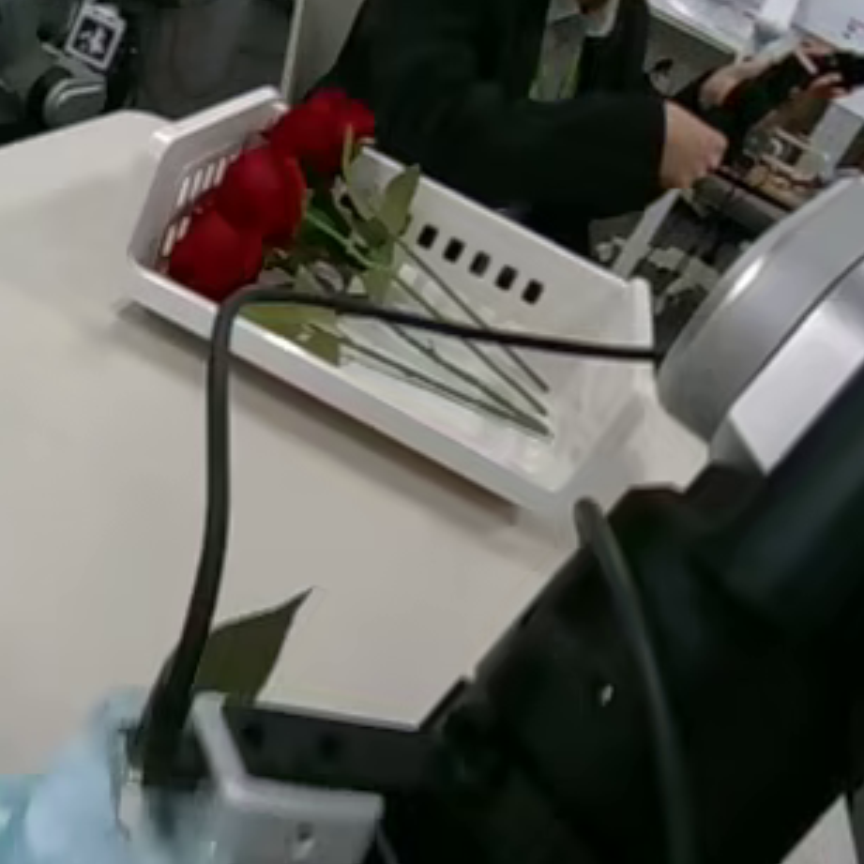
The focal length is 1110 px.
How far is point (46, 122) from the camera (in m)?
2.315
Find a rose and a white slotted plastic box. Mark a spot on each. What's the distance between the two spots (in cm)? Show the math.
Rose: pixel (316, 133), depth ≈ 86.4 cm
White slotted plastic box: pixel (499, 271), depth ≈ 94.1 cm
Offset across the image ≈ 18.5 cm
Depth offset = 94.1 - 86.4 = 7.7 cm
Total distance = √(offset across the image² + depth offset²) = √(18.5² + 7.7²) = 20.0 cm
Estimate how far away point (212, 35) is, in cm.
467.0
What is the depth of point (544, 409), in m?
0.883
